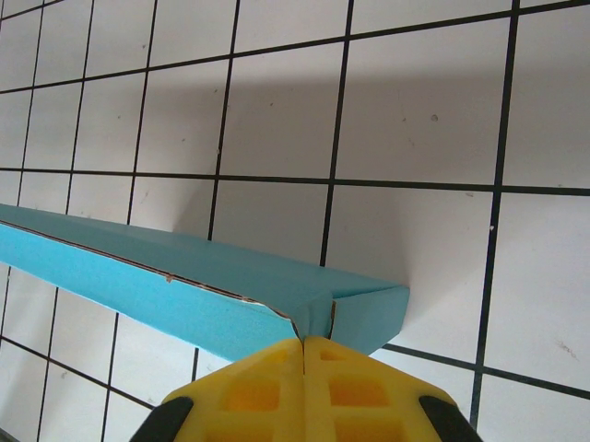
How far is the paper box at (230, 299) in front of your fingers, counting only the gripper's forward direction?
2.0cm
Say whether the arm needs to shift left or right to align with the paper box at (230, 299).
left
